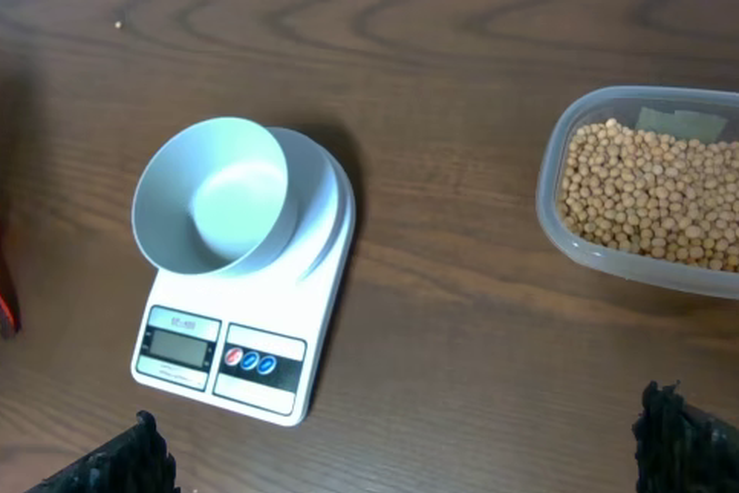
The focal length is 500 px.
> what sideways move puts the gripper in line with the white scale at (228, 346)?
122 millimetres to the left
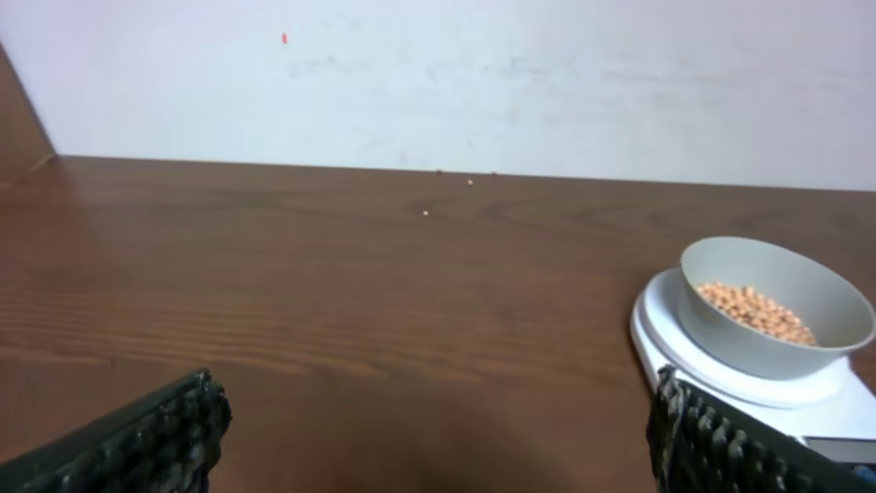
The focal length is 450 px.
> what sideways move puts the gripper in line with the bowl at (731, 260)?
238 millimetres to the right
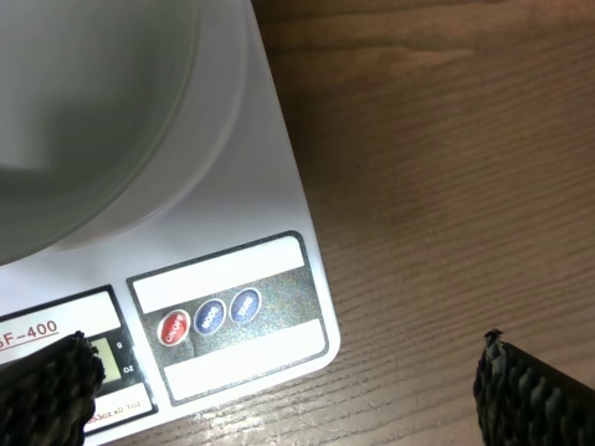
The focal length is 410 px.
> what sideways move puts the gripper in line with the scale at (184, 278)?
40 millimetres to the left
